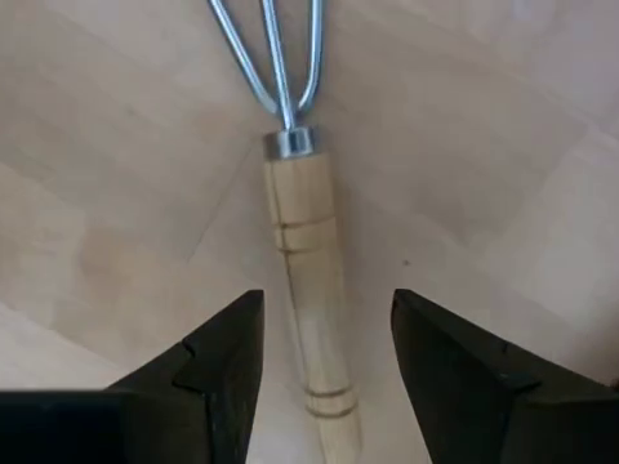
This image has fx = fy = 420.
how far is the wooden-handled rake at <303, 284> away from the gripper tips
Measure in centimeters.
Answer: 1.3 centimeters.
